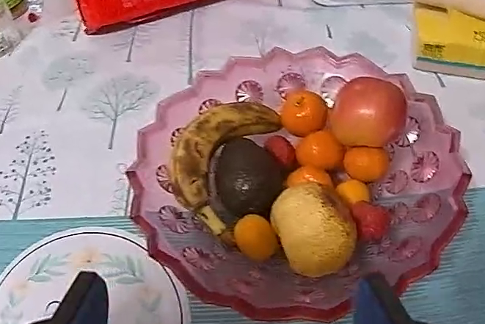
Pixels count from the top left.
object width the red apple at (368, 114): 7 cm
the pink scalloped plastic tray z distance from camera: 35 cm
